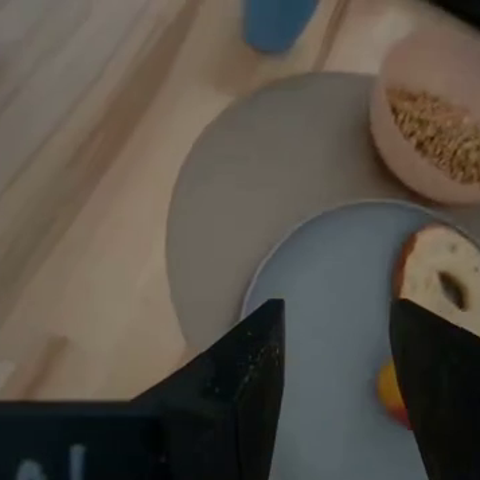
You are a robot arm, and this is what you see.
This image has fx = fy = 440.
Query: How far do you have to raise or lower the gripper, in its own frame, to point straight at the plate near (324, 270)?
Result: Move 3.5in down.
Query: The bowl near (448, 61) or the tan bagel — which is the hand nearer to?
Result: That's the tan bagel.
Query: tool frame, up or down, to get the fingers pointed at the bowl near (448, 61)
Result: Move up.
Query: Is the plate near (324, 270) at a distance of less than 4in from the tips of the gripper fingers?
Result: no
